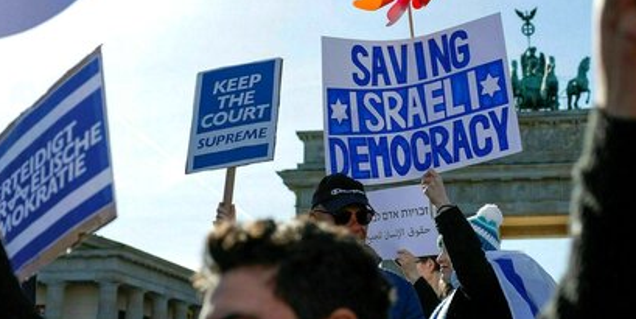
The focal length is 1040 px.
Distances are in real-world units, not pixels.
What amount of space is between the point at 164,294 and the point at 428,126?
223 ft

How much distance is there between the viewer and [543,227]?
148 feet

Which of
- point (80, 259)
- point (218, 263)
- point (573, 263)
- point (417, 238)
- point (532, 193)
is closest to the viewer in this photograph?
point (573, 263)

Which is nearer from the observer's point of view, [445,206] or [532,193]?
[445,206]

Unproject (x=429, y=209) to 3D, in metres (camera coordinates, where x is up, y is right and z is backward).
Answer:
(-0.39, 0.88, -8.16)

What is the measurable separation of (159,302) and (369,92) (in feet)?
222

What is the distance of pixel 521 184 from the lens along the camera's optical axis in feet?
146

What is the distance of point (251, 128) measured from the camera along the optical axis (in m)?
5.95

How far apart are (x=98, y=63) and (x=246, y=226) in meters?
1.72

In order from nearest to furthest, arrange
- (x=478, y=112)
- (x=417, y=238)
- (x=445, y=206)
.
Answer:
1. (x=445, y=206)
2. (x=478, y=112)
3. (x=417, y=238)

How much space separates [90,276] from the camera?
64.7 metres

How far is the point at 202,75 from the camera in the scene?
6292mm

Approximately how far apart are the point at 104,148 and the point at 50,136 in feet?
1.05

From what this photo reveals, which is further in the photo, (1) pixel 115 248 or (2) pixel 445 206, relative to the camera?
(1) pixel 115 248

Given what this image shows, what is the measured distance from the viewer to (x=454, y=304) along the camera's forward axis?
479 centimetres

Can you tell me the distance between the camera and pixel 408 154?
21.5 feet

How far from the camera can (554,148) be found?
44999 millimetres

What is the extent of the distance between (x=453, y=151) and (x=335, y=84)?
0.96 metres

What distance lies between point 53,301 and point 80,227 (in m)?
63.1

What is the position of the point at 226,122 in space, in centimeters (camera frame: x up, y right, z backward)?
(21, -52, -605)

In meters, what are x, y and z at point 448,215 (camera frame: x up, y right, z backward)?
(-0.23, 0.54, -4.32)

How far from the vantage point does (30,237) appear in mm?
3332

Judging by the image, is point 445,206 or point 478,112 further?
point 478,112
